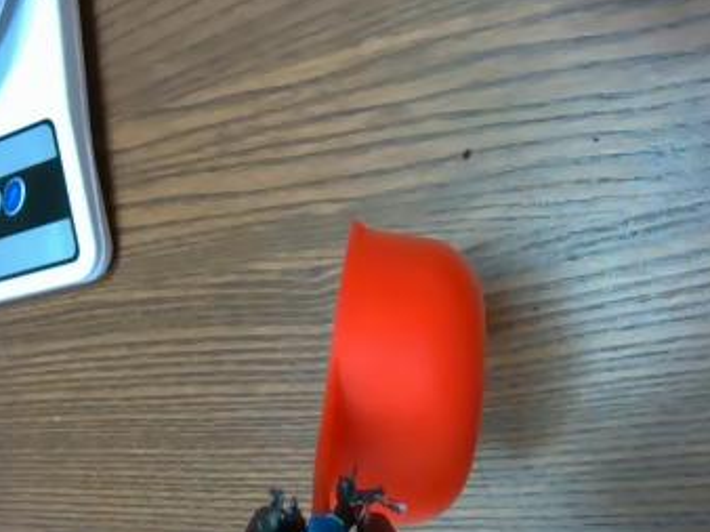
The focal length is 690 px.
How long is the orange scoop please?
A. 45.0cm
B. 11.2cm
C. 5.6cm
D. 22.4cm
C. 5.6cm

